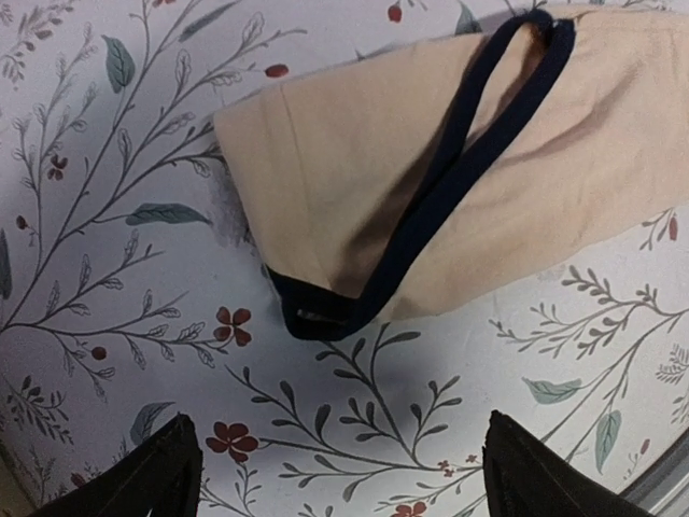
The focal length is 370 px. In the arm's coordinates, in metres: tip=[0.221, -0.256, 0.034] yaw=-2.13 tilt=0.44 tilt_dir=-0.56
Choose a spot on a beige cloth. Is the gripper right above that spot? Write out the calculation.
Beige cloth: pixel (328, 150)
Going straight down, the gripper lands at: (342, 402)
Error right in the image ~ -0.003 m
Error up in the image ~ 0.083 m
Image right, in the arm's axes = (cos(yaw), sin(yaw)) = (cos(-2.13), sin(-2.13)) = (-0.531, -0.848)
Image up, in the arm's axes = (-sin(yaw), cos(yaw)) = (0.848, -0.531)
Move = error right * image right + error up * image up = -0.003 * (-0.531, -0.848) + 0.083 * (0.848, -0.531) = (0.072, -0.042) m
New position = tip + move = (0.221, -0.256) + (0.072, -0.042) = (0.293, -0.298) m
Length of the move = sqrt(0.072**2 + (-0.042)**2) = 0.083 m
Lined up (within 0.02 m)? 0.083 >= 0.02, so no
